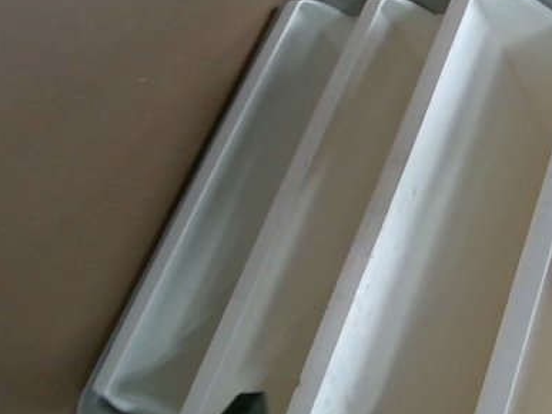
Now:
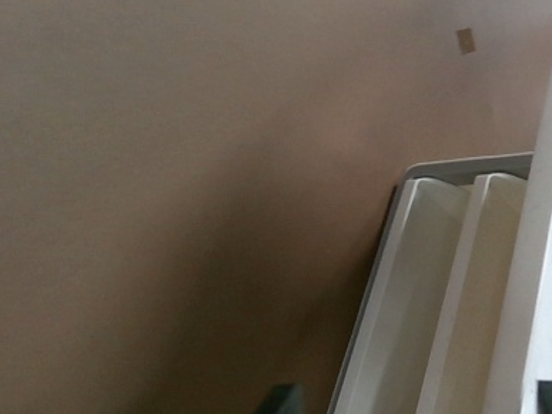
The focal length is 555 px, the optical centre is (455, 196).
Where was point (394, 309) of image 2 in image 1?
[248, 153]
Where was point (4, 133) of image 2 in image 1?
out of view
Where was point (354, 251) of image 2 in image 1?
[202, 77]
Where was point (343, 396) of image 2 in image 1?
[168, 249]
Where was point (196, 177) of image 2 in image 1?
out of view
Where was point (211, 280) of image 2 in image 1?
out of view
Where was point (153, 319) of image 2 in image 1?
out of view
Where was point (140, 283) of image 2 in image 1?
out of view
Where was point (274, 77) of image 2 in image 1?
out of view
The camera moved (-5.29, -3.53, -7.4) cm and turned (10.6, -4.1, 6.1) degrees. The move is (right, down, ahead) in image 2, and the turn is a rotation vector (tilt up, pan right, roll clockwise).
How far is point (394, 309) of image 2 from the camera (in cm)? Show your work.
In image 1: (248, 153)
Lens distortion: small
Without the rotation = (248, 153) rotated by (-10.6, 4.1, -6.1) degrees = (293, 275)
Disparity in x = 293 - 394 = -101 px
Pixels from centre = 293 - 455 = -162 px
Depth = (focal length * move right - pixels from centre * move ahead) / disparity = (555 * (-5.29) - (-162) * (-7.4)) / (-101) = (-2935.95 - 1198.8) / (-101) = -4134.75 / (-101) = 40.9 cm
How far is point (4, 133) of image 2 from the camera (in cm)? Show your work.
In image 1: out of view, so can't triangulate
Estimated depth: about 23.4 cm
